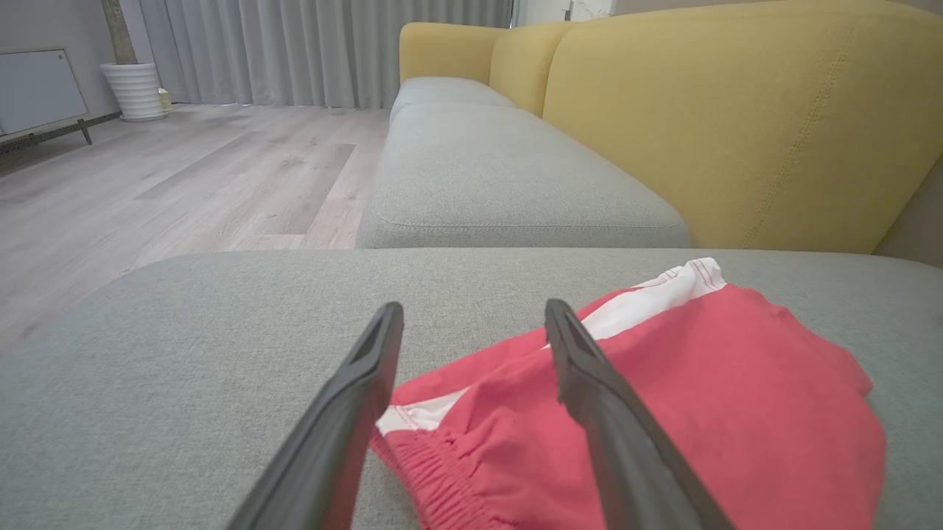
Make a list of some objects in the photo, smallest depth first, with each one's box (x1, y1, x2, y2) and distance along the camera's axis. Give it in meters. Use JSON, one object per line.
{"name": "red shorts", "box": [371, 258, 885, 530], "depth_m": 0.183}
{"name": "yellow gray sofa", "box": [0, 26, 943, 530], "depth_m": 0.206}
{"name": "yellow gray sofa", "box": [358, 0, 943, 253], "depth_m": 0.493}
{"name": "white plant pot", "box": [101, 63, 166, 121], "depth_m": 2.352}
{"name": "gray curtain", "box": [140, 0, 511, 108], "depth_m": 3.042}

